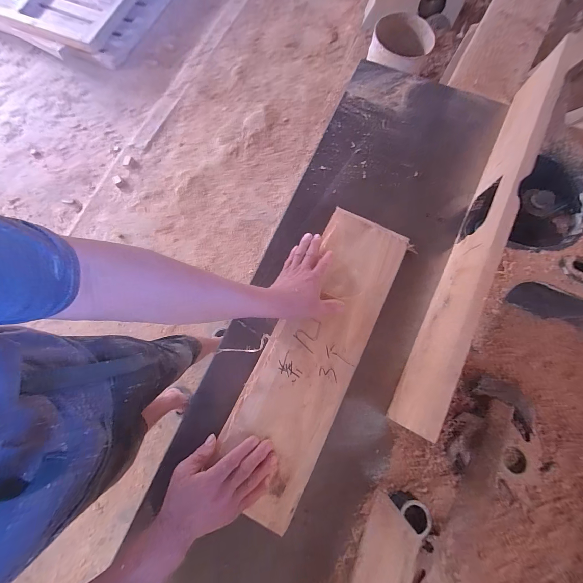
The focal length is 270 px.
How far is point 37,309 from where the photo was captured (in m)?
0.223

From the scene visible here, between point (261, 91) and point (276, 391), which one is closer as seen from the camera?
point (276, 391)

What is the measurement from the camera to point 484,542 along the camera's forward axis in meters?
0.403

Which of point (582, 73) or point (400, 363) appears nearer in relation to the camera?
point (400, 363)

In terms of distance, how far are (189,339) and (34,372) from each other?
50.6cm

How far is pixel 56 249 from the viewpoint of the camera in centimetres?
22.9

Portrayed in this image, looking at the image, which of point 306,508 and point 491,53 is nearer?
point 306,508

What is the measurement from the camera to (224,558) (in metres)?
0.398

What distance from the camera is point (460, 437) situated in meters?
0.421

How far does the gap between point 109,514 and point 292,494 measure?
115.3 centimetres

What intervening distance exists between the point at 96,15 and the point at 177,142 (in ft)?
3.721

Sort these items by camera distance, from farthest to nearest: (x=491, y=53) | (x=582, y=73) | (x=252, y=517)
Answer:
(x=582, y=73), (x=491, y=53), (x=252, y=517)

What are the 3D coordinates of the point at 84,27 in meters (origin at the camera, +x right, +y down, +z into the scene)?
(-1.331, -1.694, 1.708)

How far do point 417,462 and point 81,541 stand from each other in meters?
1.343

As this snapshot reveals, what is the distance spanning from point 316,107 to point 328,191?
4.473 ft

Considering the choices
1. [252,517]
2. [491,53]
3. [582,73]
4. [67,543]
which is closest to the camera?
[252,517]

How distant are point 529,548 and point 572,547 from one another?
60 mm

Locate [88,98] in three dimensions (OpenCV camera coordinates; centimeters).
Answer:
(-135.3, -128.3, 177.0)

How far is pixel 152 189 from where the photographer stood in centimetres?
147.5

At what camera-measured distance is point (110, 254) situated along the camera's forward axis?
0.909ft

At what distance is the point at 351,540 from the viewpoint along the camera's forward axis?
15.99 inches

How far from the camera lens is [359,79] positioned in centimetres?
64.8

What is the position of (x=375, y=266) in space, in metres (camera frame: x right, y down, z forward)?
(0.153, -0.045, 0.496)
